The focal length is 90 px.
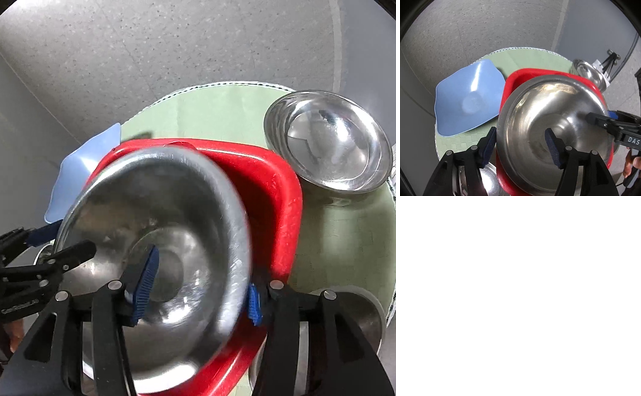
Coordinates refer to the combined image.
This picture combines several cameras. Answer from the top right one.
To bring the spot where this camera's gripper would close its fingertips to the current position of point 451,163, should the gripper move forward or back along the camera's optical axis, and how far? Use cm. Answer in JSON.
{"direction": "back", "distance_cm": 8.4}

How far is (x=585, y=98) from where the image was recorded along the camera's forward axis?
6.09 inches

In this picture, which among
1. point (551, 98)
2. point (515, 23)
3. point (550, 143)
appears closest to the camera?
point (550, 143)

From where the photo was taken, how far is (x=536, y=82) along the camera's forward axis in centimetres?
14.4

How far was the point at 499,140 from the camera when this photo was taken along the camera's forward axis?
10.0 centimetres

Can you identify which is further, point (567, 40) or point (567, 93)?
point (567, 40)

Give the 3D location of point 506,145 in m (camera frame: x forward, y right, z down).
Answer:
(0.099, -0.016, 0.047)

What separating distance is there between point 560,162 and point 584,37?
3.074 ft

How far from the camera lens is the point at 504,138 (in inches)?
3.98

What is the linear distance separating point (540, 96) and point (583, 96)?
0.296 ft

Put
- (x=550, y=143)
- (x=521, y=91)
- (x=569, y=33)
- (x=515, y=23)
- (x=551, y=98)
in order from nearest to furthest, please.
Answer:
(x=550, y=143) < (x=521, y=91) < (x=551, y=98) < (x=515, y=23) < (x=569, y=33)

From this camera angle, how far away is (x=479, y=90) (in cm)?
30.0

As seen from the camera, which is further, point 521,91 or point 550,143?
point 521,91

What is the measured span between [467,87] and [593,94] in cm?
37.3

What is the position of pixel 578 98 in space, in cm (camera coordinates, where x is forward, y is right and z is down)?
(16.2, 11.7, -1.1)

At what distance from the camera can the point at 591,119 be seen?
0.496 feet

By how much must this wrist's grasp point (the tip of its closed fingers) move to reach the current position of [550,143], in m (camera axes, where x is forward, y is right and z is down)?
(-0.037, 0.033, 0.009)

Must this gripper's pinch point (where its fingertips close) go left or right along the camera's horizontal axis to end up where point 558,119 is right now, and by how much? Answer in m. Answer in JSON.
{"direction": "right", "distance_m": 0.079}

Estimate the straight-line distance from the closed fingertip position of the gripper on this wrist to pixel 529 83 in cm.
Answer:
7.0

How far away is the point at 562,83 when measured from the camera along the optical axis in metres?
0.15

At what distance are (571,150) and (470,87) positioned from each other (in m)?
0.34

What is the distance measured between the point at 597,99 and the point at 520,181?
0.632 ft

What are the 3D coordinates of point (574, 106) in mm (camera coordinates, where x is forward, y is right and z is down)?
(171, 113, 5)

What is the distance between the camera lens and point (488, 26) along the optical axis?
439 millimetres

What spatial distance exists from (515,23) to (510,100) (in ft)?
2.32

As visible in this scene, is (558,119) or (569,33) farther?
(569,33)

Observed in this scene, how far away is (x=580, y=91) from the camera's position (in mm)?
155
